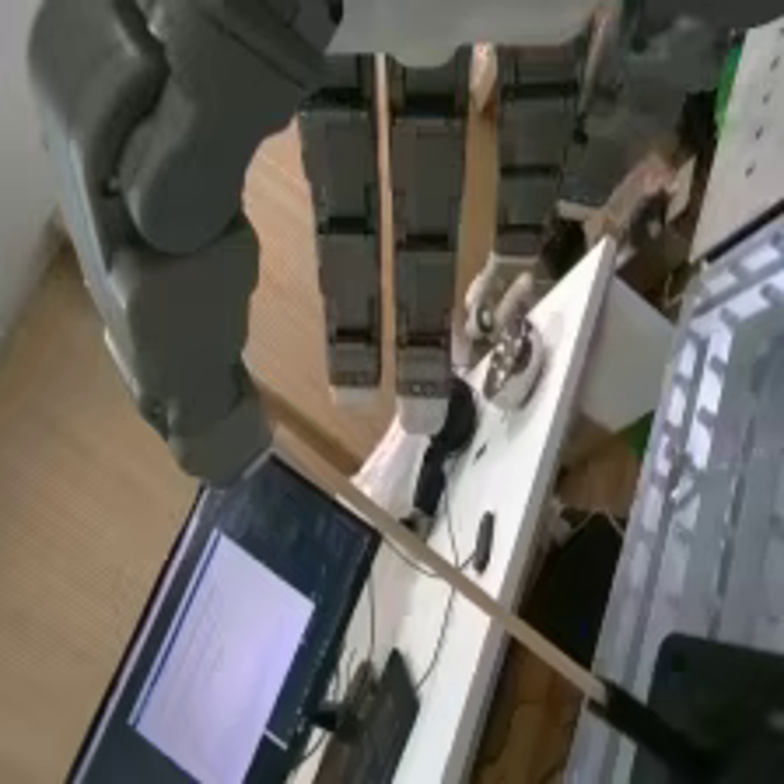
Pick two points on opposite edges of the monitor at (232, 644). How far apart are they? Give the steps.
Physical size: about 33.8 cm
Edge pixels: (147, 605), (328, 689)
Apparent size = sqrt((328 - 147)^2 + (689 - 605)^2) = 200 px
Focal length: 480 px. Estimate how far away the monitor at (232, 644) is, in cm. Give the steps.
Depth = focal length * physical size / apparent size = 480 * 33.8 / 200 = 81.1 cm
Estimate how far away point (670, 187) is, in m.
1.865
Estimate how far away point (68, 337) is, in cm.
248.5
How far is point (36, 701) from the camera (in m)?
2.168
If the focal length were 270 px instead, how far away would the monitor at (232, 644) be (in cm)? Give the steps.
Depth = focal length * physical size / apparent size = 270 * 33.8 / 200 = 45.6 cm
